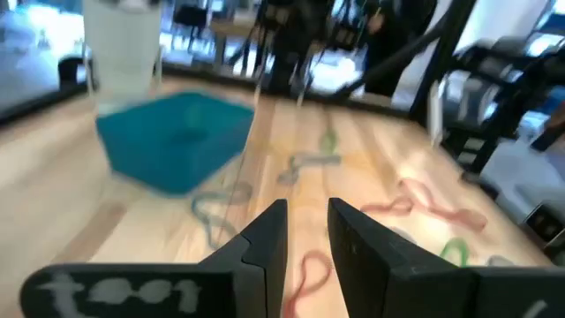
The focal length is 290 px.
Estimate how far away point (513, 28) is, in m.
3.442
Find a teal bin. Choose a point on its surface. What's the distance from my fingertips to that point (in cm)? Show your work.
Where the fingertips would meet: at (311, 212), depth ≈ 11.0 cm
Teal bin: at (173, 151), depth ≈ 30.1 cm
Ahead = object depth − fingertip depth = 30.1 − 11.0 = 19.1 cm
Right of the fingertips ≈ -12.7 cm
Down from the fingertips ≈ -3.0 cm
Distance = √(ahead² + right² + down²) = √(19.1² + (-12.7)² + (-3.0)²) = 23.1 cm
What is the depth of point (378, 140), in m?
0.594
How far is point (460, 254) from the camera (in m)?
0.332
